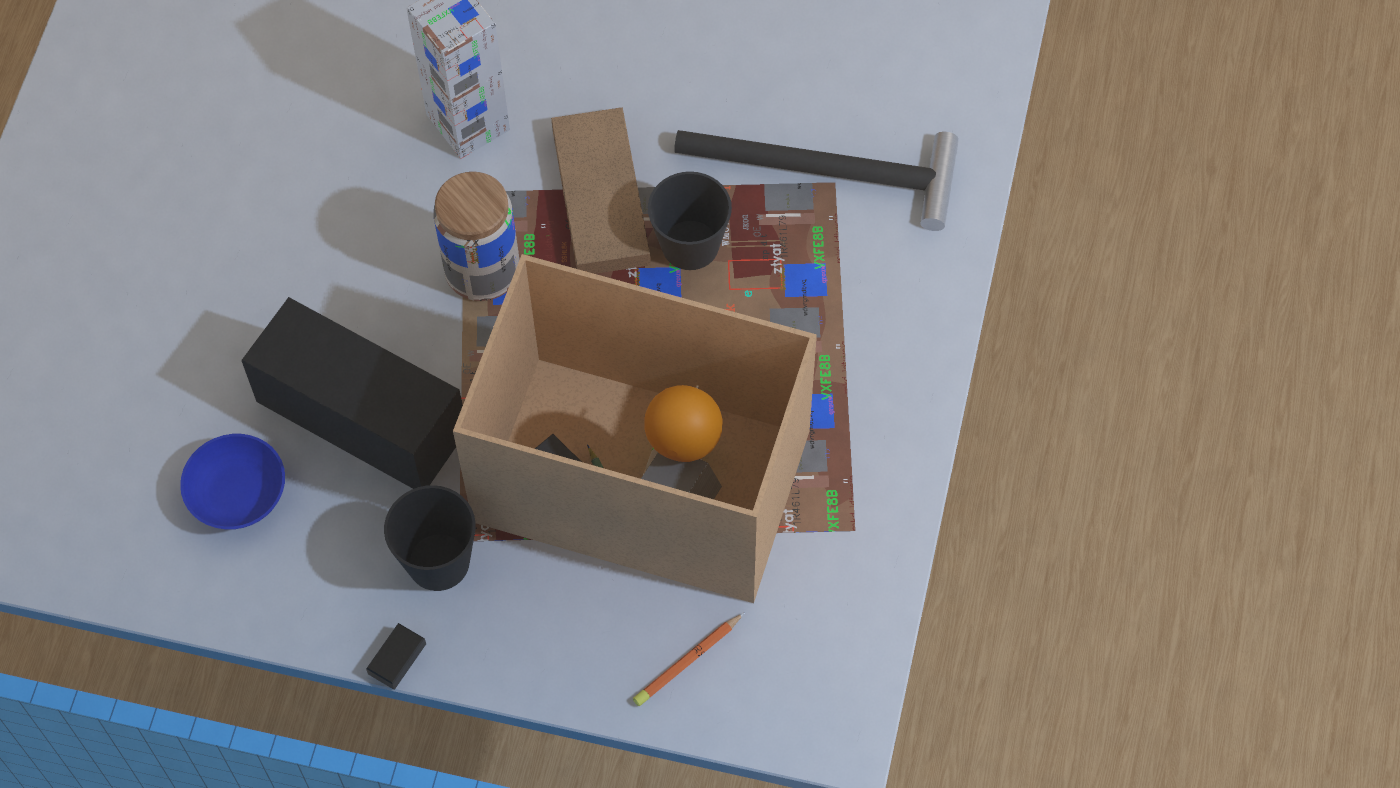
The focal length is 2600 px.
Find the distance between the cup located at (431, 535) and the bowl located at (232, 481). Use cm. Number only. 22
Estimate how far from the lens point (301, 364) is. Use cm. Number only. 263
Between the pencil located at (685, 661) and the box located at (600, 191), how far is it? Use cm. Number only. 54
I want to know how far the cup located at (431, 535) is from the camera. Use cm. Number only. 265
Point (1052, 125) to point (709, 240), how far? Use cm. Number only. 125
In terms of distance from the camera, does point (1052, 125) exceed the bowl located at (232, 481)? Return a boolean. True
Say the depth of the pencil located at (685, 661). Use cm. Number only. 258
